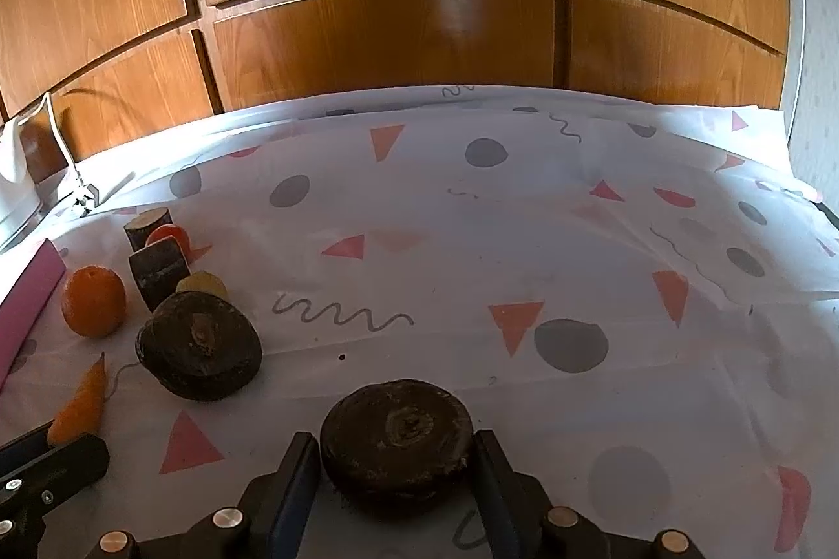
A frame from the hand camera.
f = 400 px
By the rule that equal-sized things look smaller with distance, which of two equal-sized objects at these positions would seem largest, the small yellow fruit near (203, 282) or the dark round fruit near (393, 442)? the dark round fruit
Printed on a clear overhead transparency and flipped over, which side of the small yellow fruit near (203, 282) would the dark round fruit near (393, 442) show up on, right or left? left
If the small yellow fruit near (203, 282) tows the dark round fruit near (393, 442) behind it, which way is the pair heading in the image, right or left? left
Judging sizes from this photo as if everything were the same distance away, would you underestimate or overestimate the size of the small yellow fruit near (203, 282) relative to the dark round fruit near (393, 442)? underestimate
